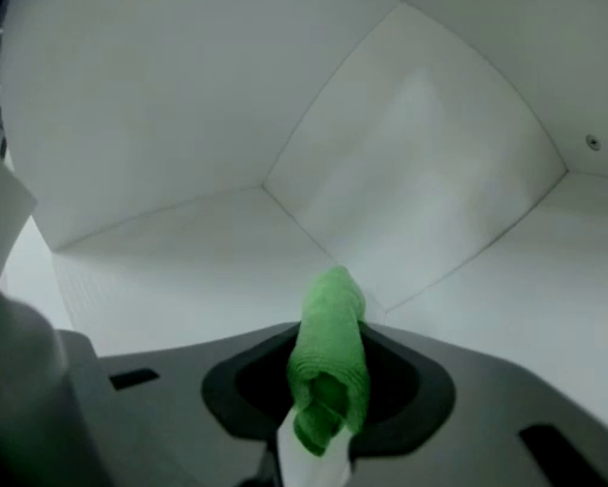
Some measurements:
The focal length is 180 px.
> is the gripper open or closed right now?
It looks closed on the green cloth.
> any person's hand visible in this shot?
No, none visible.
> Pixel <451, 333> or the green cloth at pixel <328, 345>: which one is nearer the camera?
The green cloth at pixel <328, 345>
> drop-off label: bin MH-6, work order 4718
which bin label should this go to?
Bin MH-6
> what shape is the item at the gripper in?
It's bunched into a long, roughly tube-like roll.
